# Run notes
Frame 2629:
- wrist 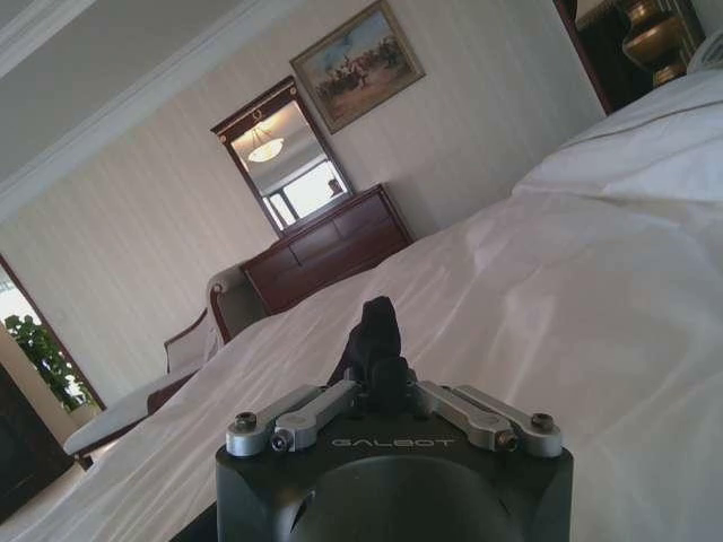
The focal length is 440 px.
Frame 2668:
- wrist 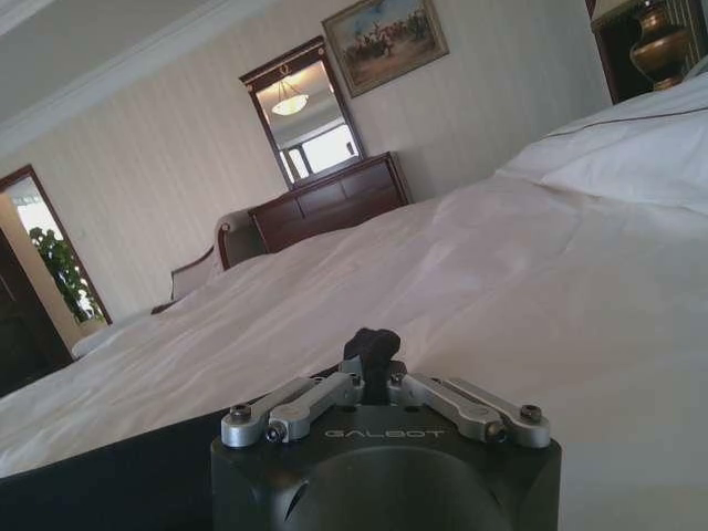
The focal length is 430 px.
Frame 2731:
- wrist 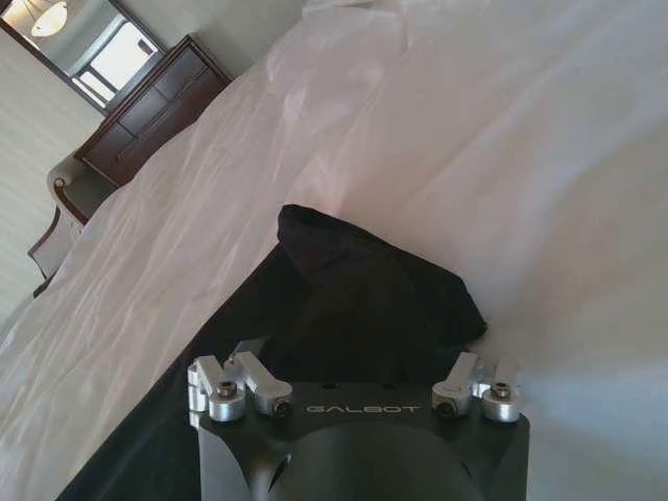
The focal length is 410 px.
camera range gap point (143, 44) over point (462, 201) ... 2.75 m.
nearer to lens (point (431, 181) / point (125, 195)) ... Point (431, 181).
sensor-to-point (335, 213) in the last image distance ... 0.33 m.
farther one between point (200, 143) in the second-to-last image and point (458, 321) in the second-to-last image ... Point (200, 143) in the second-to-last image.
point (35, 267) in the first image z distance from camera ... 3.90 m.
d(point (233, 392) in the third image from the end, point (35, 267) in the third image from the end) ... 4.02 m.
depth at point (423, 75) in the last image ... 0.35 m.
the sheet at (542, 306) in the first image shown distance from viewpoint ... 0.46 m.
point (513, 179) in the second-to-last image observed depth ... 1.14 m.
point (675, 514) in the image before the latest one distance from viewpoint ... 0.17 m.
